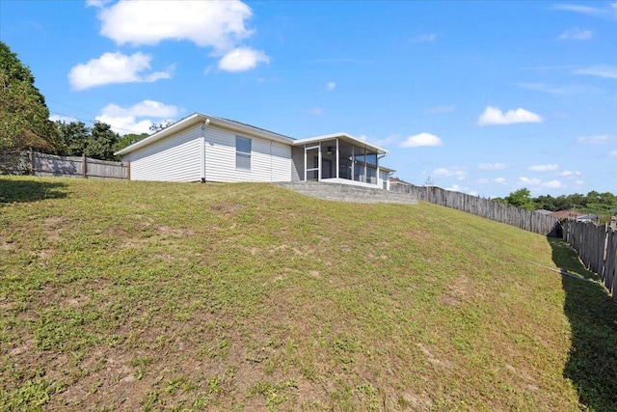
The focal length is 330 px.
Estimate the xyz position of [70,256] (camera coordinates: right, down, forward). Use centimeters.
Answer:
(-295, 62, 409)

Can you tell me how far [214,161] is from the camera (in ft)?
42.9

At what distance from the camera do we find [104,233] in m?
4.92

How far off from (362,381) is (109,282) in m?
2.92

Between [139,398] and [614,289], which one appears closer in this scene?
[139,398]

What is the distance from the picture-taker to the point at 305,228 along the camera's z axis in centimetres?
711

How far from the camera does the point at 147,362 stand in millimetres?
2783

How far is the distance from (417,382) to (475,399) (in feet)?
1.75

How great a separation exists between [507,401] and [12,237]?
19.9ft

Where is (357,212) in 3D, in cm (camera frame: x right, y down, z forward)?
(143, 20, 968)

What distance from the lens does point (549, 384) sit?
11.4 feet

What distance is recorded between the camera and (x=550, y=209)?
65188 mm

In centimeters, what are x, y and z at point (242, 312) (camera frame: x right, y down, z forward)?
(-74, 119, 368)

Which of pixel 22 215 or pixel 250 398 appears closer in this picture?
pixel 250 398

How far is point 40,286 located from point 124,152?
17.4 metres

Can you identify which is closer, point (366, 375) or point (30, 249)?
point (366, 375)

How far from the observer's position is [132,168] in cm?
1806

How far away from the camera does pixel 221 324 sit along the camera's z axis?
11.2ft

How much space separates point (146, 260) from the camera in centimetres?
434

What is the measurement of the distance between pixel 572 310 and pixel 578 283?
2257 mm

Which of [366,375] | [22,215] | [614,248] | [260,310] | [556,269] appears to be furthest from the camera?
[556,269]

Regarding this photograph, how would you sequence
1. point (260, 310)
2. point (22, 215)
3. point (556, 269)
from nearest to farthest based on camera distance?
point (260, 310) → point (22, 215) → point (556, 269)

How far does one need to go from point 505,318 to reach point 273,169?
39.0 ft
